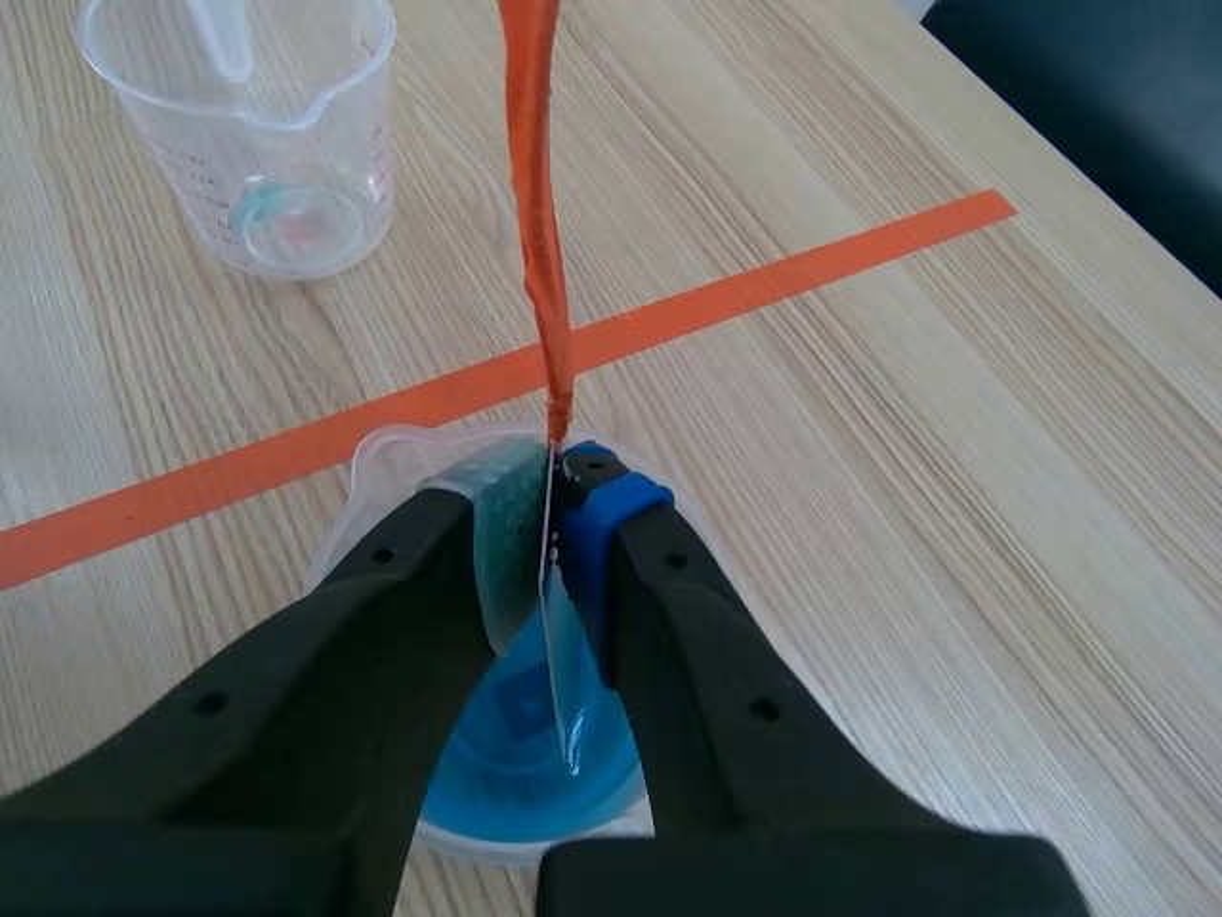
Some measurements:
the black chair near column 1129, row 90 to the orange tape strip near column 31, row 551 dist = 58.4 cm
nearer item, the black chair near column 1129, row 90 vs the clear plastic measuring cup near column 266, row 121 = The clear plastic measuring cup
